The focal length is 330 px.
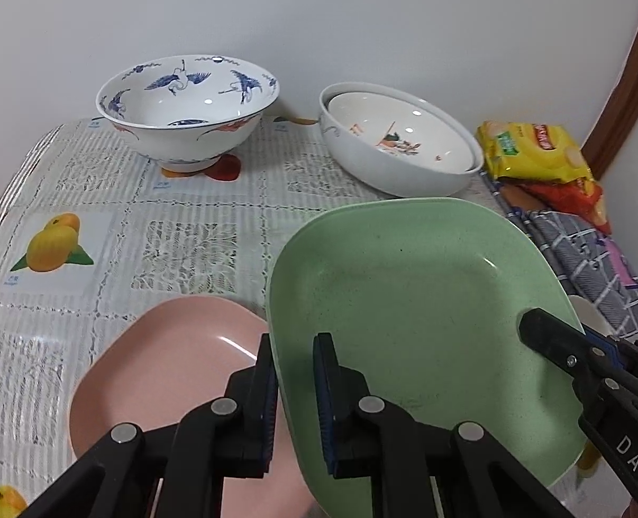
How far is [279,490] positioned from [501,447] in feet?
0.456

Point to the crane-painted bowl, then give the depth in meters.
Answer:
(189,111), 0.331 meters

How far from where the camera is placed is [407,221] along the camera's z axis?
0.160 m

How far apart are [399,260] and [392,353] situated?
47mm

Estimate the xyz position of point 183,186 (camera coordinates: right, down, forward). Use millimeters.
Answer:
(-127, -70, 285)

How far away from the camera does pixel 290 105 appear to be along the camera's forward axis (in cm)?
39.9

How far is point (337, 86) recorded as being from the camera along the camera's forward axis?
0.353 meters

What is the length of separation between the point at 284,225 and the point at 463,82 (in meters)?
0.364

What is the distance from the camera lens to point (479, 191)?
40.4cm

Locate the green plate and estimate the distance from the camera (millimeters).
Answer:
(411, 306), 148 millimeters

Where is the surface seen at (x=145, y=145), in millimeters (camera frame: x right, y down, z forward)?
(-143, -95, 231)

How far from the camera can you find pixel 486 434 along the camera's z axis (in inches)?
2.58

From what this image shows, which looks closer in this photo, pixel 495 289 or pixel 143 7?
pixel 495 289

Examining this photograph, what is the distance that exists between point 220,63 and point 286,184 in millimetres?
173

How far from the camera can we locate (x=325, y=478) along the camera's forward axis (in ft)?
0.297

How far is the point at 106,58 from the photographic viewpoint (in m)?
0.282

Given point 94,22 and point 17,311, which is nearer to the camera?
point 17,311

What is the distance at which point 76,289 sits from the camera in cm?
19.7

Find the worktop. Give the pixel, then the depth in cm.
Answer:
(173, 222), 25.7 cm

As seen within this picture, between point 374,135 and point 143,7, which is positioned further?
point 374,135
